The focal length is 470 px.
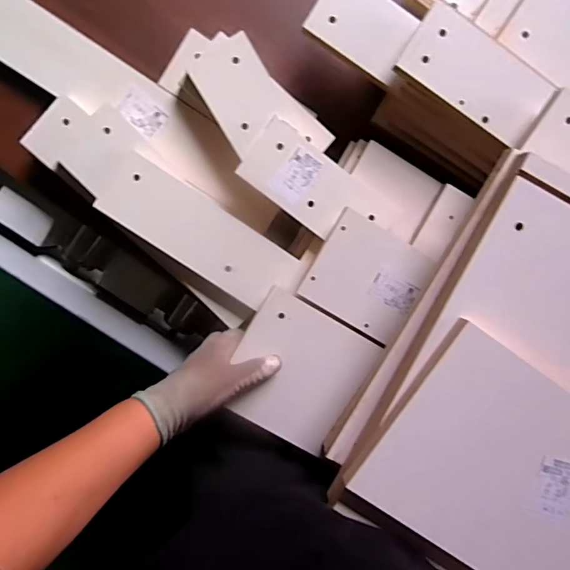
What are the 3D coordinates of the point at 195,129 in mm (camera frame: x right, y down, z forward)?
(-111, -192, 582)

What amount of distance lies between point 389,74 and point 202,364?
377 mm

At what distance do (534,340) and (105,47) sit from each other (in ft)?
1.898

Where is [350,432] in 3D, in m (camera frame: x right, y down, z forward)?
(0.065, 0.147, 0.469)

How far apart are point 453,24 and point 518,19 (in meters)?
0.104

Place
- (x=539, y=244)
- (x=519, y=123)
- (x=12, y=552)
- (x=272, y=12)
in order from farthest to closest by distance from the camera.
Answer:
(x=272, y=12) > (x=519, y=123) > (x=539, y=244) > (x=12, y=552)

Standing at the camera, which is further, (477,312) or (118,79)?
(118,79)

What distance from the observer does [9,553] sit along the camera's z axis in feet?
1.091

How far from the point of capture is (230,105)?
54.8 cm

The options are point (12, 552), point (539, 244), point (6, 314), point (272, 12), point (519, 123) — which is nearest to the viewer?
point (12, 552)

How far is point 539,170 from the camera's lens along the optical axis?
0.413m

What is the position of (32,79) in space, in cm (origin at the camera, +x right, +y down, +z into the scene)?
(-30.0, -24.4, 56.1)

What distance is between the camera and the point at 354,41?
52.9 cm

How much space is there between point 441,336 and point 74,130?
1.528 ft

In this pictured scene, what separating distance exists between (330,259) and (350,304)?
0.180 feet

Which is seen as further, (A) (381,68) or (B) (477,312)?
(A) (381,68)

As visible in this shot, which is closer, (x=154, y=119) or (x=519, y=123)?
(x=519, y=123)

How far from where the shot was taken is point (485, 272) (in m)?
0.423

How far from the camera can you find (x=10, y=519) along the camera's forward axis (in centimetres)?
34.9

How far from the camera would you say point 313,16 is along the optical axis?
0.524 m

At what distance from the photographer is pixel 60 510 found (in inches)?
14.73

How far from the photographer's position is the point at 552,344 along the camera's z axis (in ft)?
1.439

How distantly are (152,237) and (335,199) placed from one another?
216 millimetres
